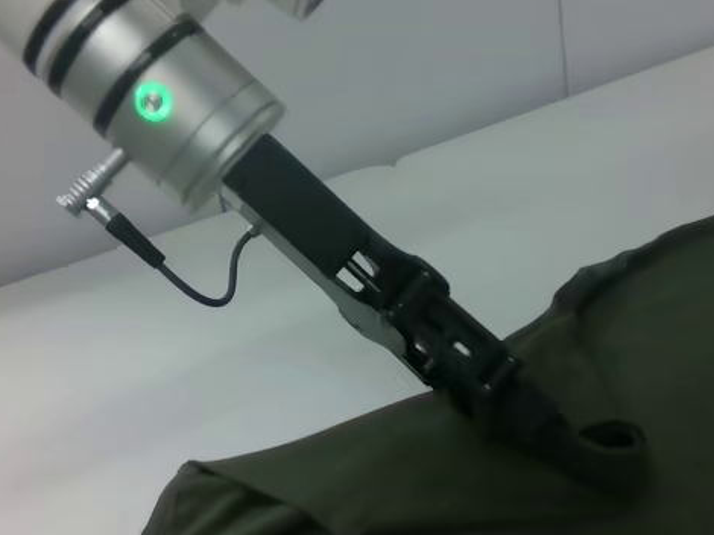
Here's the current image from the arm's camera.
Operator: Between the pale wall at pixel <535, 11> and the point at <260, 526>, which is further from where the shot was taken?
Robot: the pale wall at pixel <535, 11>
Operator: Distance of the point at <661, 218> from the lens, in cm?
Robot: about 62.9 cm
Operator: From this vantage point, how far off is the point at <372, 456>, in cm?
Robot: about 41.6 cm
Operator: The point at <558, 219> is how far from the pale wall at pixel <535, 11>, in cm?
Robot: about 33.8 cm
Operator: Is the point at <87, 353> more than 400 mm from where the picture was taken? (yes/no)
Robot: yes
